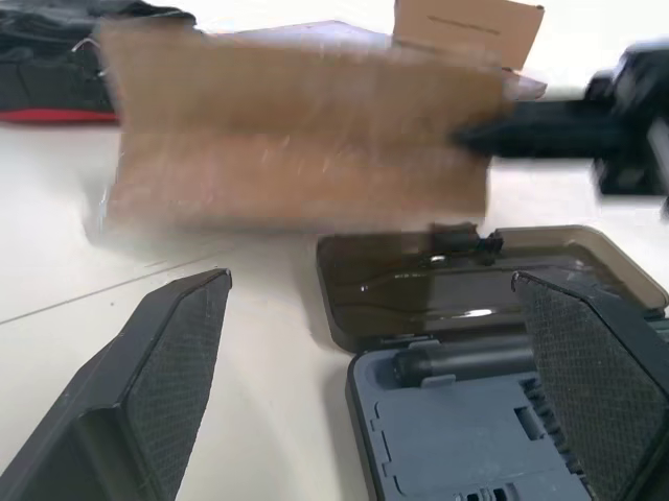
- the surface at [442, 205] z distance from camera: 218mm
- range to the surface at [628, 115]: 173mm
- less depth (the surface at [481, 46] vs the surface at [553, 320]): The surface at [553, 320]
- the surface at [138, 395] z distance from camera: 59mm
